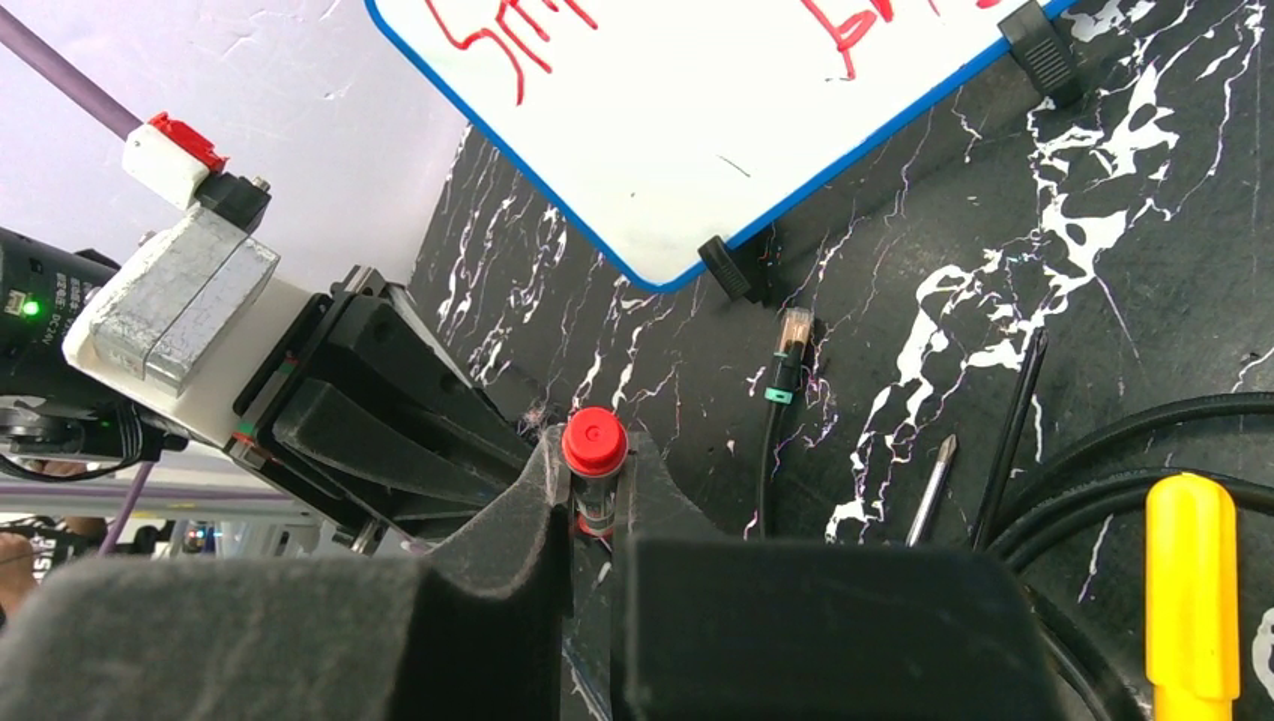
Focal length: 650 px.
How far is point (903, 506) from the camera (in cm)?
25.6
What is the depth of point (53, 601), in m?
0.032
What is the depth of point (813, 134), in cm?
27.9
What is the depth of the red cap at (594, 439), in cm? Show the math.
Real size ≈ 1.2 cm
Endpoints: (594, 407), (594, 475)
Apparent size = 475 - 407 = 68 px
Distance from the camera = focal length · real size / apparent size = 650 · 1.2 / 68 = 11.5 cm
